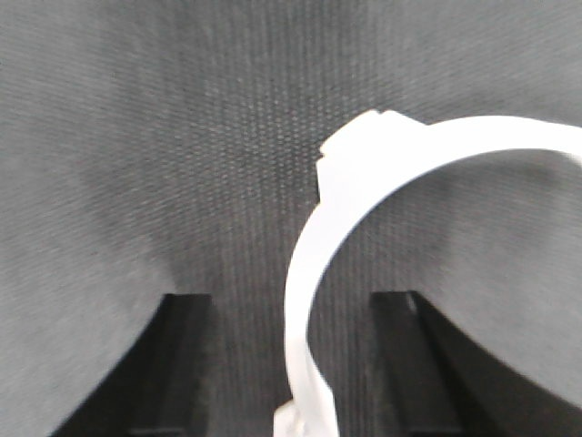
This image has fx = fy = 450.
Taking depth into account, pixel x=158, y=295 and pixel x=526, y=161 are 12.1 cm apart.
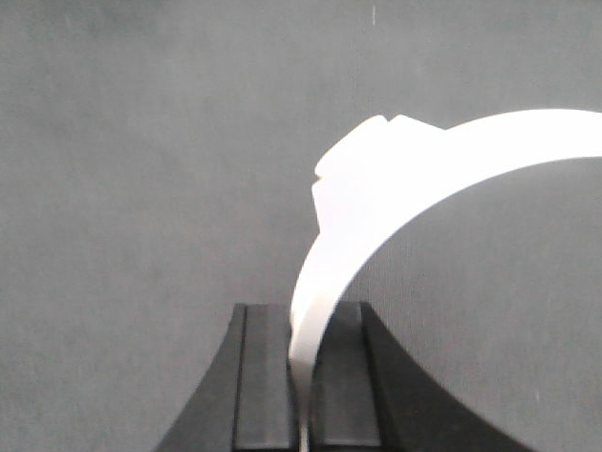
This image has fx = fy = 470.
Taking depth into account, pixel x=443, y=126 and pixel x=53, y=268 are 43.1 cm apart.
